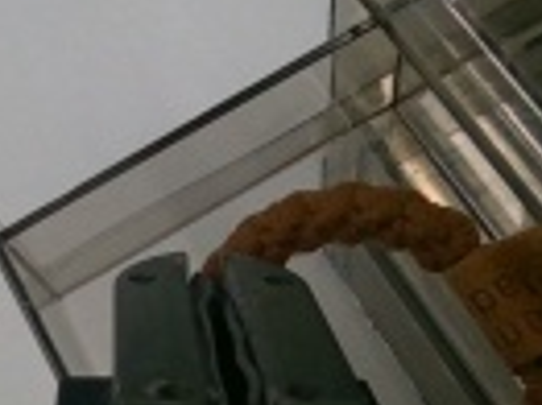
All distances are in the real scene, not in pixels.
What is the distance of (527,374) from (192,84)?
0.528ft

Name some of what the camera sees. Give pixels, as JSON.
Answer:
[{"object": "orange braided loop band", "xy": [498, 307]}]

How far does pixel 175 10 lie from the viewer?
0.829 feet

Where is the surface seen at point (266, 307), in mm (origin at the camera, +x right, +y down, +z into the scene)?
(-1, 11, 93)

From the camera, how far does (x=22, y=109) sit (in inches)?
9.52

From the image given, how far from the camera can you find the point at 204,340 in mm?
90

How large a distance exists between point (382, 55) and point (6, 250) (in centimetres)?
6.0

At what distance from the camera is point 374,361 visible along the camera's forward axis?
0.682ft

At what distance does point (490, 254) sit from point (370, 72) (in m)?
0.047

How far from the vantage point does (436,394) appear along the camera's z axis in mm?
197

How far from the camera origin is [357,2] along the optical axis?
125mm

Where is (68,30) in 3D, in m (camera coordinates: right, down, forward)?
(-0.058, -0.049, 0.252)

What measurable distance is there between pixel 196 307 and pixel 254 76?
0.153 metres

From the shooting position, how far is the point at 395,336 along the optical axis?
0.674ft

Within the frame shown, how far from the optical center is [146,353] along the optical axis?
84 millimetres
